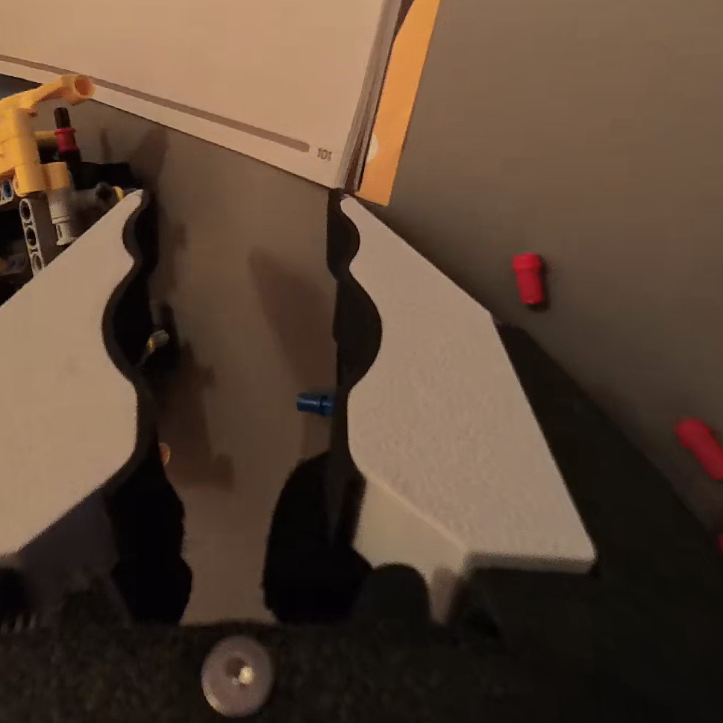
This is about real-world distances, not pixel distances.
Compute the norm of the vector from pixel (544, 388) to pixel (600, 251). Answer in a sentence.
Answer: Measured point to point, pixel (544, 388) and pixel (600, 251) are 1.8 inches apart.
Find the distance between pixel (374, 341) and the camera. Answer in a sentence.
Answer: Pixel (374, 341) sits 3.8 inches from the camera.
Can you tell if pixel (90, 296) is more than 1.5 inches away from the camera?
Answer: yes
